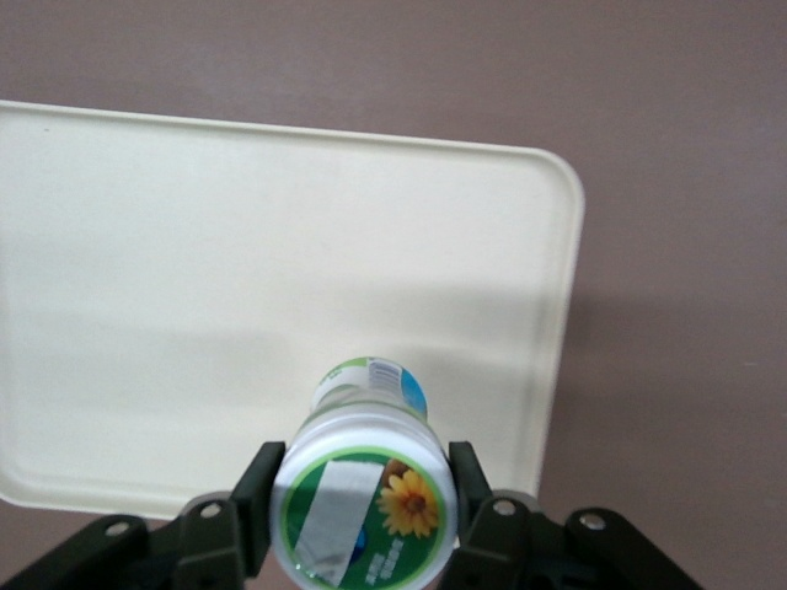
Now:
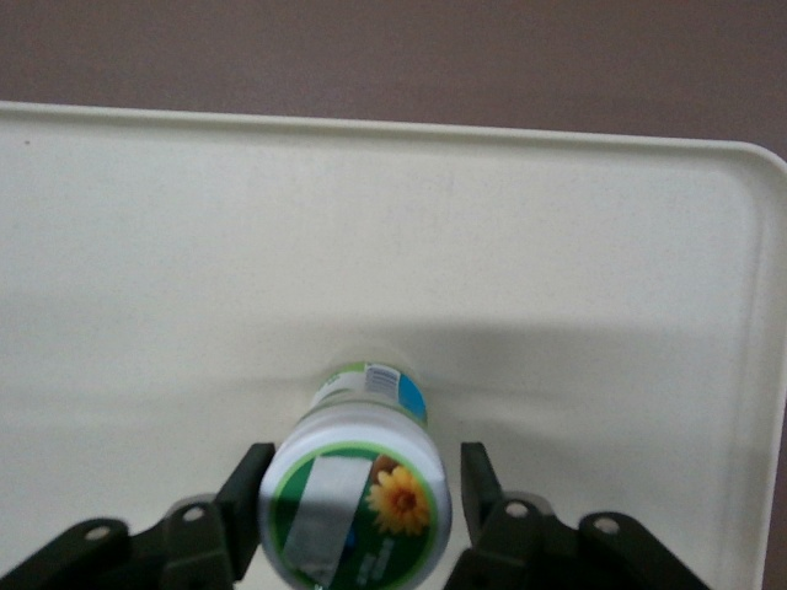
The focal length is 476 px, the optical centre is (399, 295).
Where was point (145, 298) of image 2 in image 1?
[129, 241]
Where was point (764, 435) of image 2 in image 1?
[553, 355]
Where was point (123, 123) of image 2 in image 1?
[112, 119]
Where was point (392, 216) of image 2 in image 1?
[297, 192]
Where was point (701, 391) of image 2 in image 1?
[511, 323]
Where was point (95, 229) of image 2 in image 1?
[94, 192]
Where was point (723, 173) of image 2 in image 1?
[531, 170]
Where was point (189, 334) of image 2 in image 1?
[160, 267]
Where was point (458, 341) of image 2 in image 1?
[341, 280]
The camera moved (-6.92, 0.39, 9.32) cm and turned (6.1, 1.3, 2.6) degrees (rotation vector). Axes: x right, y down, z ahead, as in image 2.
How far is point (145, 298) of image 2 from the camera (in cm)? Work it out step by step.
Same point in image 1: (129, 241)
Lens distortion: small
Corrected for the turn = (129, 241) rotated by (-6.1, -1.3, -2.6) degrees = (115, 304)
Shift in x = 115 - 145 = -30 px
Pixels from centre = 115 - 399 = -284 px
Depth = (focal length · move right - pixels from centre · move ahead) / shift = (476 · (-6.92) - (-284) · 9.32) / (-30) = (-3293.92 - (-2646.88)) / (-30) = -647.04 / (-30) = 21.6 cm
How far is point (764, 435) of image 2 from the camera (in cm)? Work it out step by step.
Same point in image 1: (553, 355)
Lens distortion: small
Corrected for the turn = (553, 355) rotated by (-6.1, -1.3, -2.6) degrees = (548, 400)
Shift in x = 548 - 764 = -216 px
Pixels from centre = 548 - 399 = 149 px
Depth = (focal length · move right - pixels from centre · move ahead) / shift = (476 · (-6.92) - 149 · 9.32) / (-216) = (-3293.92 - 1388.68) / (-216) = -4682.6 / (-216) = 21.7 cm
